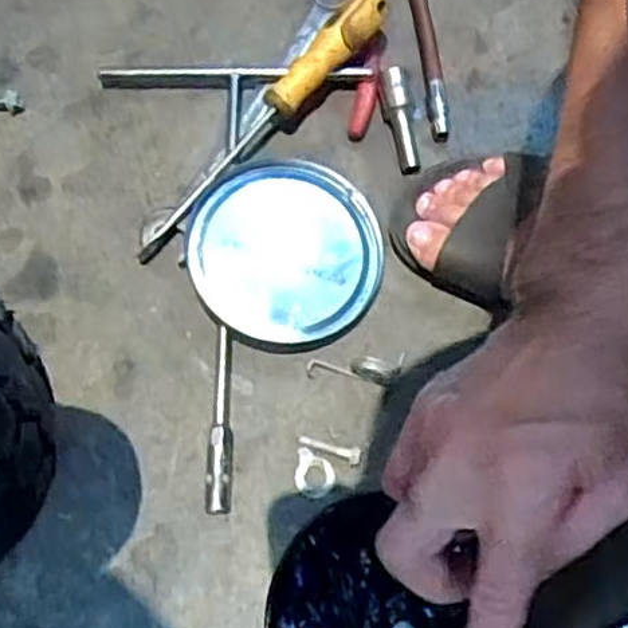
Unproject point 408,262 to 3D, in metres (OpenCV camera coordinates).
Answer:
(0.064, -0.035, 0.544)

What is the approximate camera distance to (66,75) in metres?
0.60

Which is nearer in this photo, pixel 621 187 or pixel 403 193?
pixel 621 187

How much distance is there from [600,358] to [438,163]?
286 millimetres

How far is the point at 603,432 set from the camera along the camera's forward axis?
293 mm

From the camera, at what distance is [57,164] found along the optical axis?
1.881ft

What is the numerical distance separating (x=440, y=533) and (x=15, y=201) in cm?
39.9

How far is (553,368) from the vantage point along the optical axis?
30.2cm

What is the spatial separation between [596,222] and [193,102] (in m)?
0.37

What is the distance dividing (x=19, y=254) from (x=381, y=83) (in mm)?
279

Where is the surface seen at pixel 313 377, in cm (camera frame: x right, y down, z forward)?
(0.0, 4.0, 52.2)

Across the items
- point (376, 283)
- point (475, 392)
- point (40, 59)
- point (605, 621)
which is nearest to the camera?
point (475, 392)

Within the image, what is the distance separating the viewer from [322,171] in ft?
1.81

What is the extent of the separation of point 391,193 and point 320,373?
0.436 ft

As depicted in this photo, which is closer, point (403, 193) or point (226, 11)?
point (403, 193)

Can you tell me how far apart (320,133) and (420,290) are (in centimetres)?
14.0

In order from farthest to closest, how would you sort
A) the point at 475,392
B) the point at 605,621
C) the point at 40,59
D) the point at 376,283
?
the point at 40,59 → the point at 376,283 → the point at 605,621 → the point at 475,392

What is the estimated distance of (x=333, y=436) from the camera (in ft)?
1.69

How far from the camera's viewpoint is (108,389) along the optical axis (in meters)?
0.52

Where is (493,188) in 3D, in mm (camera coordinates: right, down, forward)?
(117, -82, 522)

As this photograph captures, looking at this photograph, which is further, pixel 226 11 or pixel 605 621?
pixel 226 11

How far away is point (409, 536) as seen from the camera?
0.999ft

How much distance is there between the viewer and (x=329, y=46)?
0.55 metres
